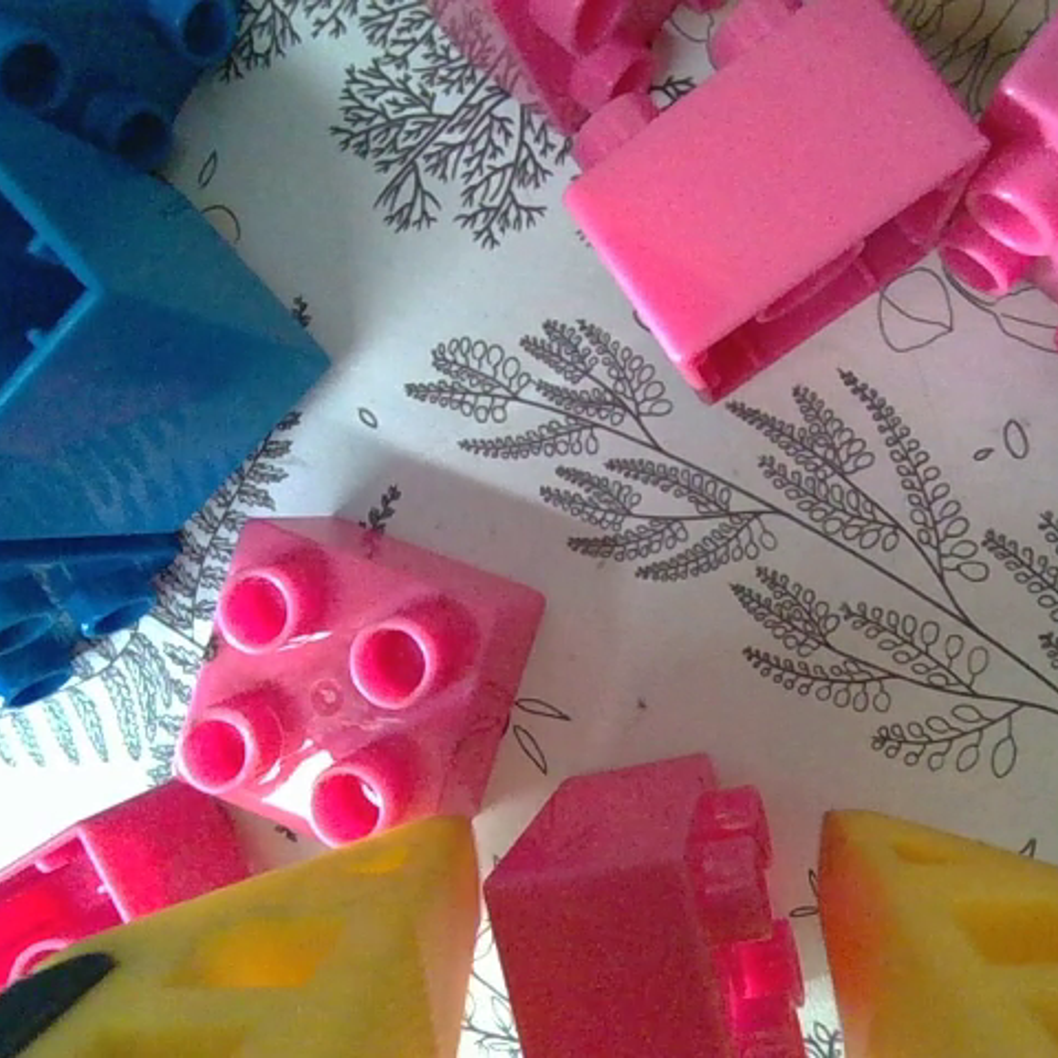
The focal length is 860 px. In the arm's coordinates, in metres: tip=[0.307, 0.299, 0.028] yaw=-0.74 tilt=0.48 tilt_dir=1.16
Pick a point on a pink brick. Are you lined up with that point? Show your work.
Pink brick: at (611, 935)
Going straight down, the gripper lands at: (650, 856)
Error right in the image ≈ 0.000 m
Error up in the image ≈ 0.000 m
Image right, in the arm's axes = (cos(yaw), sin(yaw)) = (cos(-0.74), sin(-0.74)) = (0.738, -0.674)
Image up, in the arm's axes = (-sin(yaw), cos(yaw)) = (0.674, 0.738)
Move = error right · image right + error up · image up = 0.000 · (0.738, -0.674) + 0.000 · (0.674, 0.738) = (0.000, 0.000) m
New position = tip + move = (0.307, 0.299) + (0.000, 0.000) = (0.307, 0.299) m
Length of the move = √(0.000² + 0.000²) = 0.000 m
Lined up (within 0.02 m)? 0.000 < 0.02, so yes
